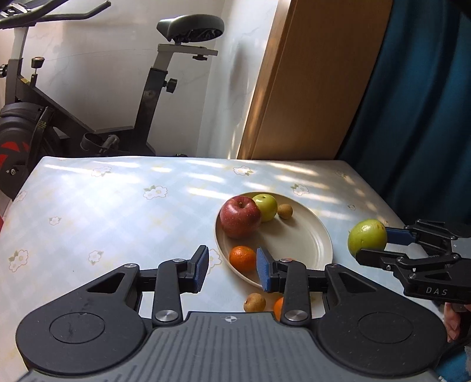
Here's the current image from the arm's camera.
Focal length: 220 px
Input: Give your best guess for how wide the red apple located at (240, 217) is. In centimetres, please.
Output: 5.9 centimetres.
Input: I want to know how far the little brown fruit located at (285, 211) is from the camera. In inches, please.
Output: 14.9 inches.
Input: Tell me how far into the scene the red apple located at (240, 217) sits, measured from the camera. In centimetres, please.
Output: 29.8 centimetres.
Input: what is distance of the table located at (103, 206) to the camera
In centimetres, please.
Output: 33.1 centimetres.
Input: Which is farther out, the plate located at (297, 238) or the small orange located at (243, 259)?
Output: The plate.
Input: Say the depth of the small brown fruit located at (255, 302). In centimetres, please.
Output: 24.4 centimetres.
